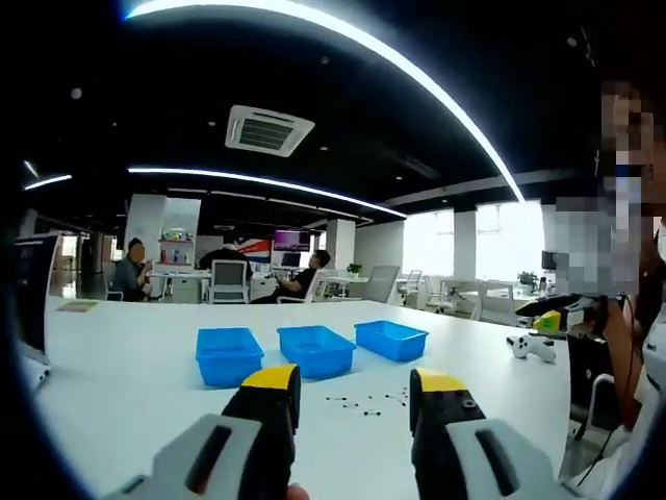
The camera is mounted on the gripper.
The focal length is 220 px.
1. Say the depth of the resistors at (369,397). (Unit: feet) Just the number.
1.0
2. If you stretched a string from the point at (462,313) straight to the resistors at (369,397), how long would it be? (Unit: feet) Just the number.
13.6
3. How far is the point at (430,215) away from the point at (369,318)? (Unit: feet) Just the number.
14.9
